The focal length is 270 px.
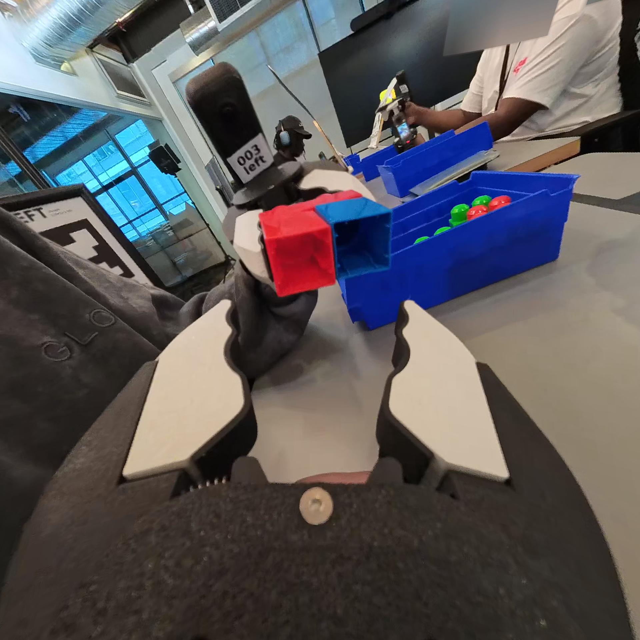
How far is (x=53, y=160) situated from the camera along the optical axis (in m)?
4.021

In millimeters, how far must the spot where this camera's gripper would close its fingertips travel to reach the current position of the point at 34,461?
268

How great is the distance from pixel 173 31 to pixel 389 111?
449.5 cm

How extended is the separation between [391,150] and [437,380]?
165.2cm

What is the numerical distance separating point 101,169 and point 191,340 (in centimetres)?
592.0

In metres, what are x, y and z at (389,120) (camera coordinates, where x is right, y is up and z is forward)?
(0.299, 0.863, 1.159)

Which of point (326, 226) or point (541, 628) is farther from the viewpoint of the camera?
point (326, 226)

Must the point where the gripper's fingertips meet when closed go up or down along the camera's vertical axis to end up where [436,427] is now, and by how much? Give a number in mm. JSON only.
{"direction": "down", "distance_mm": 37}

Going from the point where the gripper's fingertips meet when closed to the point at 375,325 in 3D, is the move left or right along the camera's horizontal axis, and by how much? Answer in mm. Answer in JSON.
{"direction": "right", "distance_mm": 81}

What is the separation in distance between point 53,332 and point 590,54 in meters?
1.455

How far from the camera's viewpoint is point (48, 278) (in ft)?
0.913

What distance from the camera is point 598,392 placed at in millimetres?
211

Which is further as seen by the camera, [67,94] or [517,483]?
[67,94]

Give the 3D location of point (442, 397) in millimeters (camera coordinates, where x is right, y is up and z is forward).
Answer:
(34, -22, 75)

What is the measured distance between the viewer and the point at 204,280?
4446mm

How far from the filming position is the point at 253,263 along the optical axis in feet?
0.589

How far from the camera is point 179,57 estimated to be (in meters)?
3.864

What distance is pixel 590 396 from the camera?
21.1 cm

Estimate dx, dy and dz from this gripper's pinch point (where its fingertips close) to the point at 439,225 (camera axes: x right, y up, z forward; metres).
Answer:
(0.228, 0.170, 0.365)

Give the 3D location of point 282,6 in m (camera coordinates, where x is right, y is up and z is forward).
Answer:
(-0.516, 4.274, 3.661)

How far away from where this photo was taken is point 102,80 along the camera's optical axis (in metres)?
3.168

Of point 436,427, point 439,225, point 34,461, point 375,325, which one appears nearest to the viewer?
point 436,427

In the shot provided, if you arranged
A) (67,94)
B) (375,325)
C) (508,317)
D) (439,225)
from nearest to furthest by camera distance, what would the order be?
1. (508,317)
2. (375,325)
3. (439,225)
4. (67,94)

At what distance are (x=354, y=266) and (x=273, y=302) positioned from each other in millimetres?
219

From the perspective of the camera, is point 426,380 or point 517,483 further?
point 426,380

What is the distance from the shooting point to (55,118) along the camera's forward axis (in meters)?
3.448

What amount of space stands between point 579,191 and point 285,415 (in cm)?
63.0
